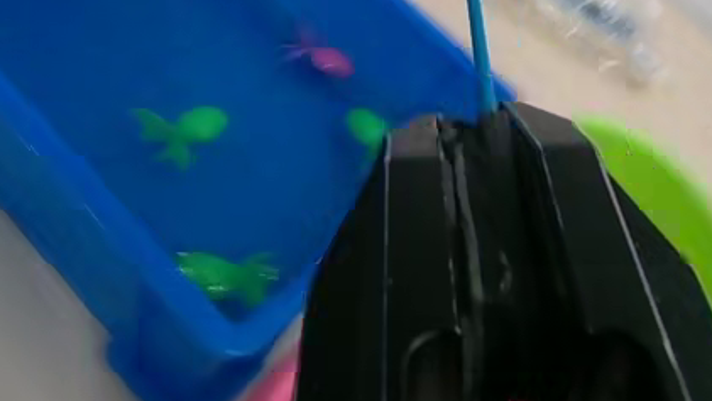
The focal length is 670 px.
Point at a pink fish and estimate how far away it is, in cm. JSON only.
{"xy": [332, 61], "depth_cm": 34.8}
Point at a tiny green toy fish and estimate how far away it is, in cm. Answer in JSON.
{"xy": [200, 124], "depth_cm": 29.6}
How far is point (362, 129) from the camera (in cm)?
33.7
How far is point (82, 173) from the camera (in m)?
0.202
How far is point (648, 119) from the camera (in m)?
0.543
